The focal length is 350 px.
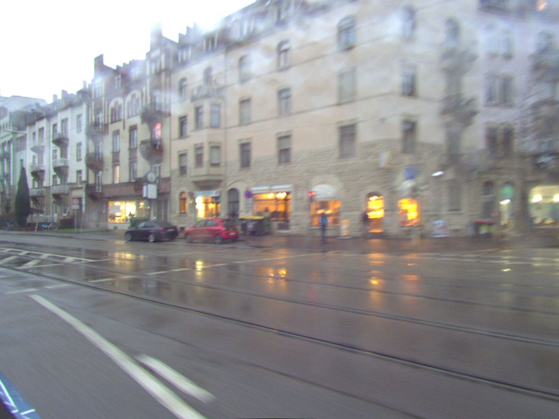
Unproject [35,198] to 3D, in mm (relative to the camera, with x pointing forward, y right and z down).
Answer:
(49401, -34791, -1515)

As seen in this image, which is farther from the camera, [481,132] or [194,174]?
[194,174]

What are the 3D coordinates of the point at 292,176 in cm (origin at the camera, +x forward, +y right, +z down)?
(2492, 91, -226)

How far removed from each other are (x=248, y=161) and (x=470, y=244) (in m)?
16.8

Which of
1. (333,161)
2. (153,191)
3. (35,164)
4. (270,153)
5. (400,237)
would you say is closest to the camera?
(400,237)

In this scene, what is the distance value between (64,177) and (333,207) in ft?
124

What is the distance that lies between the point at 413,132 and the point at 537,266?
1348 cm

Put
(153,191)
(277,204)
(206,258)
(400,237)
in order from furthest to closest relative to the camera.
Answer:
(277,204) → (153,191) → (400,237) → (206,258)

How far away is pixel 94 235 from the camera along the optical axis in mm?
31465

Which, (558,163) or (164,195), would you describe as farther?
(164,195)

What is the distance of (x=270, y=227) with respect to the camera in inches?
1018

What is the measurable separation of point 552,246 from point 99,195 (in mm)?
41585

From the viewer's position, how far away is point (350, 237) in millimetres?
21915

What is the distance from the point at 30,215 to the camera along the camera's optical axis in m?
44.6

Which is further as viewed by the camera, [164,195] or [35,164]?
[35,164]

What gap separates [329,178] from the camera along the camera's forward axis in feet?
76.0

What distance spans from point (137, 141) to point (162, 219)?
899 centimetres

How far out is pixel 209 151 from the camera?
28.6m

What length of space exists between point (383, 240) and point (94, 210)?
3583cm

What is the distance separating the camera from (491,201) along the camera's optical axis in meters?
23.8

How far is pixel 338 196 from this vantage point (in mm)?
22611

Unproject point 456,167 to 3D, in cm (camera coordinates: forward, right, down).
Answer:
(2205, 1115, -257)

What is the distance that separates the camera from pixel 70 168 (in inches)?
1777
